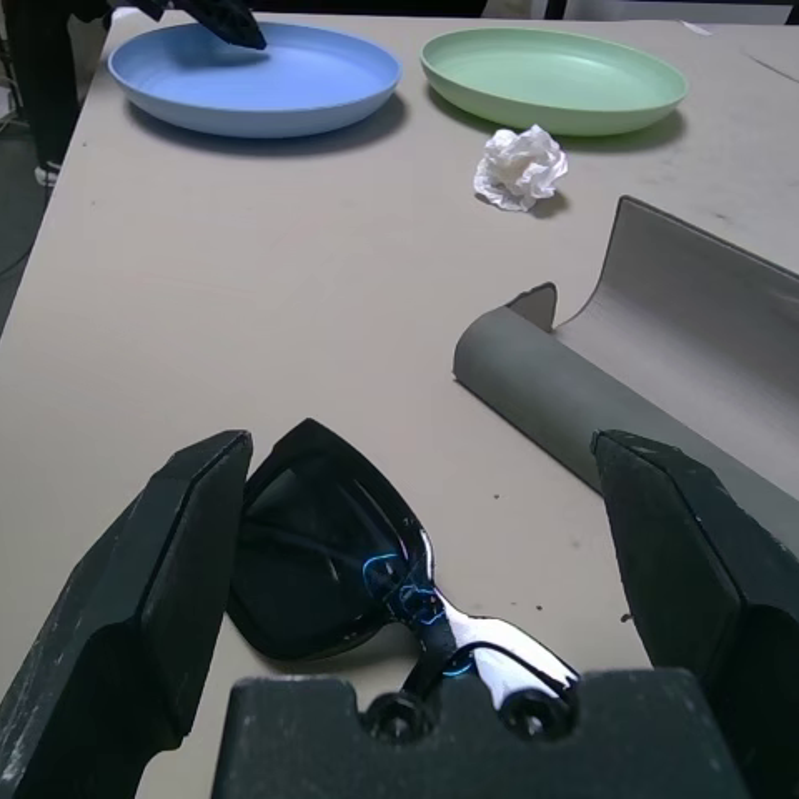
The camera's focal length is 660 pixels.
the white tissue wad located at (520, 167) - width: 4.1 cm
